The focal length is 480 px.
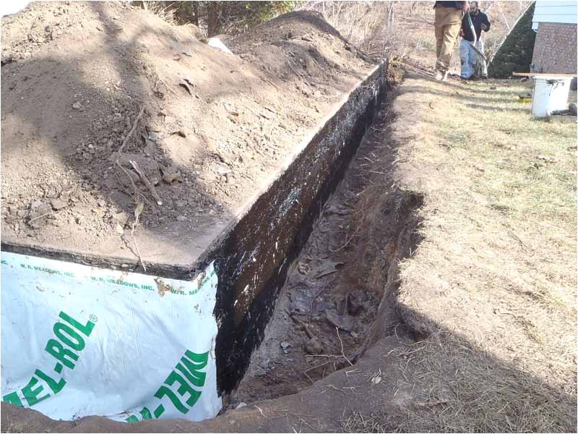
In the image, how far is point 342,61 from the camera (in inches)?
309

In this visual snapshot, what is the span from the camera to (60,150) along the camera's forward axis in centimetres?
333

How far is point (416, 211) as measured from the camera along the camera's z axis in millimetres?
3959

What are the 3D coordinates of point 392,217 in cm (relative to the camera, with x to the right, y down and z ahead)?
(92, 0, 429)

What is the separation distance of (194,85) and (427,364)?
3045mm

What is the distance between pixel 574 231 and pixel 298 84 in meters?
3.56

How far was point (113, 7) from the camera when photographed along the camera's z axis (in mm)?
4434

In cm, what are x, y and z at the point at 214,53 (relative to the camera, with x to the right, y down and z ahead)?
(-78, -172, 510)

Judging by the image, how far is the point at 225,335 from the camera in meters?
2.96

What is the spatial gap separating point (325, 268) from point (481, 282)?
1876 millimetres

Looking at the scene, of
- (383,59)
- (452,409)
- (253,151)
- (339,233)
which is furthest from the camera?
(383,59)

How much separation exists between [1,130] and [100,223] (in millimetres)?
1238

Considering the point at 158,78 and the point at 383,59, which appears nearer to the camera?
the point at 158,78

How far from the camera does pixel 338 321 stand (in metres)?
3.97

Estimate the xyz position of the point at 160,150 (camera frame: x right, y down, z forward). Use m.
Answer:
(-0.92, -0.47, 3.43)

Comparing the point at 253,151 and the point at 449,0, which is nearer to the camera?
the point at 253,151

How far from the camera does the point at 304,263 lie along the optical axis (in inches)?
187

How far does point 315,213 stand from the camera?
16.7ft

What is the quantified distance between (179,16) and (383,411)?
839 cm

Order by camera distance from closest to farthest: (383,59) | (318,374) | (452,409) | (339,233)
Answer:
(452,409) < (318,374) < (339,233) < (383,59)

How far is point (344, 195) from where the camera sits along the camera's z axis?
236 inches

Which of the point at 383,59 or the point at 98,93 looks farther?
the point at 383,59

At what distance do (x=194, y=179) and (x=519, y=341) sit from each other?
2.27 metres
